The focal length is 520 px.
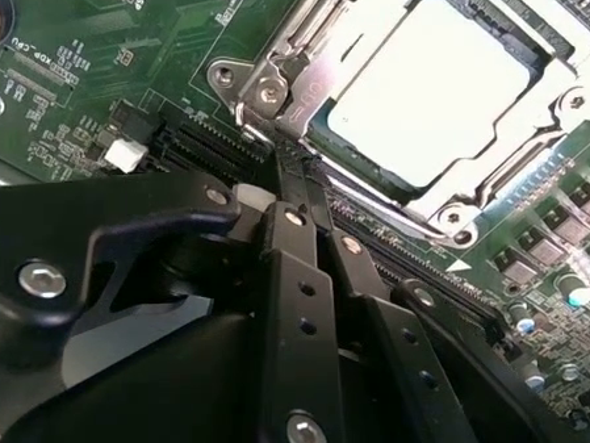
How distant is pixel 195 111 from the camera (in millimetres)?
150

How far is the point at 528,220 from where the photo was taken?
0.17 metres

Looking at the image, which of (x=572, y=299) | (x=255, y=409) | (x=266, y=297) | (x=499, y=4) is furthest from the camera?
(x=572, y=299)

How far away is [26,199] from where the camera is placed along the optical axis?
0.08m

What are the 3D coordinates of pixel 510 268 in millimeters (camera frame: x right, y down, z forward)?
(70, 15, 177)

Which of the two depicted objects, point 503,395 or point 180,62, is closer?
point 503,395

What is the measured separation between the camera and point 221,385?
7.3cm

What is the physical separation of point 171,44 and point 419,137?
7.3 centimetres

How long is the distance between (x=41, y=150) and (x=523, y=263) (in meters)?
0.16

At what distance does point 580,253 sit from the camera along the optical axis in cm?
18.3

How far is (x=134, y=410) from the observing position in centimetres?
6.2

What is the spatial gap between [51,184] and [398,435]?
6.8cm

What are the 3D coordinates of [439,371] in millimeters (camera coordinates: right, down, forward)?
(24, 25, 91)

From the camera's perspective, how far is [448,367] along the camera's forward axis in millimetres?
108

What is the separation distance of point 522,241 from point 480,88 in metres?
0.06

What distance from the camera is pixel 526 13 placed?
138mm

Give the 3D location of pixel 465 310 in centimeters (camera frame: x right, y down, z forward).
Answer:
(6.0, 3.1, 18.9)

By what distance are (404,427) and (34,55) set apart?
13.2 centimetres

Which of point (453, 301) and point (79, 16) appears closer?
point (79, 16)

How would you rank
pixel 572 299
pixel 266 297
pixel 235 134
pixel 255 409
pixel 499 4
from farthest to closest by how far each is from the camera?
pixel 572 299
pixel 235 134
pixel 499 4
pixel 266 297
pixel 255 409

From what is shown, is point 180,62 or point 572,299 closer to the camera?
point 180,62

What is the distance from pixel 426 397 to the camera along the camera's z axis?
81 mm

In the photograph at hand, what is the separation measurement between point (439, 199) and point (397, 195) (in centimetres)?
1.2
